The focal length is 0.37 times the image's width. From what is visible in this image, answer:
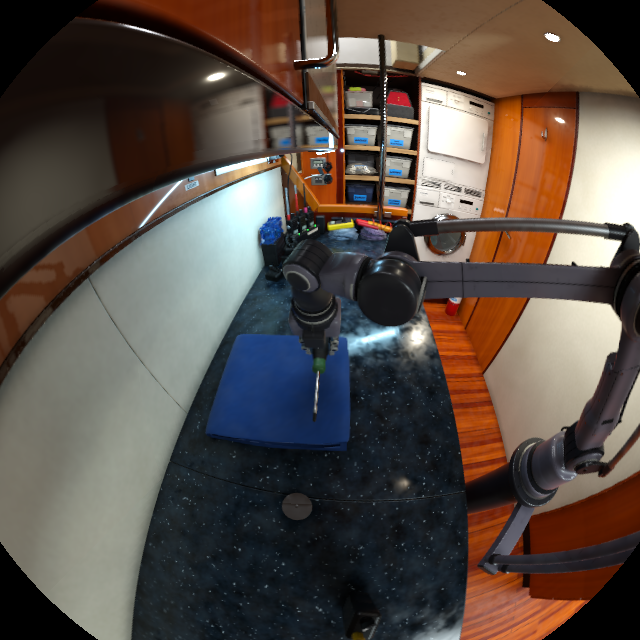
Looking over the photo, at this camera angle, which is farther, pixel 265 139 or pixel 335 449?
pixel 335 449

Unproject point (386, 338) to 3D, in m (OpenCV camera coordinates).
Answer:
(0.173, 0.048, 0.594)

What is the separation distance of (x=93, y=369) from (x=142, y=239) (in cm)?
22.2

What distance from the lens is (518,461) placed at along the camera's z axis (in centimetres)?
30.1

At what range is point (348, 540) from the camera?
0.845 feet

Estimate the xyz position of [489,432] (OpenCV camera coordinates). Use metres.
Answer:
(1.107, 0.735, 1.128)

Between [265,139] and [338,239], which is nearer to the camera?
[265,139]

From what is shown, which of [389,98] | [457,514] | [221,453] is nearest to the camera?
[457,514]

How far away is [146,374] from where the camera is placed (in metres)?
0.327

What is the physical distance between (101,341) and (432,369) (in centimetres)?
65.1

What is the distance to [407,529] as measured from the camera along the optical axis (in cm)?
26.0

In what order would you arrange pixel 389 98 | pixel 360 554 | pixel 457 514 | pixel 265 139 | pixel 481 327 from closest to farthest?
pixel 265 139 < pixel 360 554 < pixel 457 514 < pixel 389 98 < pixel 481 327

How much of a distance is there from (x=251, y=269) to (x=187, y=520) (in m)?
0.760

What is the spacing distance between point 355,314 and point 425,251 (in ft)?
4.823

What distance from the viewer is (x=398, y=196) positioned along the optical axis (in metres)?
1.538

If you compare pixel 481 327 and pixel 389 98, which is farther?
pixel 481 327

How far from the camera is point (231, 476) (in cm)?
34.4

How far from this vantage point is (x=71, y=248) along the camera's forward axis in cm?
15.5

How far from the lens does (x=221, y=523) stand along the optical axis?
0.272 metres

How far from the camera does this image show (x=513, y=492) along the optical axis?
0.865 ft

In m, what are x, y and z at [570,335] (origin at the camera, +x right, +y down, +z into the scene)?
(1.184, 0.073, 0.650)

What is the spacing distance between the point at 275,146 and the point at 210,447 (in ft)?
1.604

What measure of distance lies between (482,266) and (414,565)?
1.467ft
